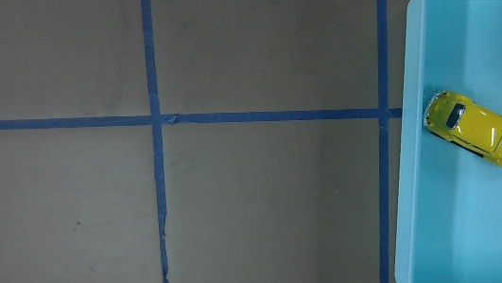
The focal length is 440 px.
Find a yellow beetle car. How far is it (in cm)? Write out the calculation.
Pixel: (496, 138)
Edge pixels: (467, 148), (487, 109)
Span in the image = √((487 - 467)² + (148 - 109)²) = 44 px
Physical span ≈ 4.3 cm
Depth = focal length × physical span / span in the image = 440 × 4.3 / 44 = 43.0 cm
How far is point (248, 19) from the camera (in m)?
0.445
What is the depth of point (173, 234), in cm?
47.8
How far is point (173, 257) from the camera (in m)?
0.482
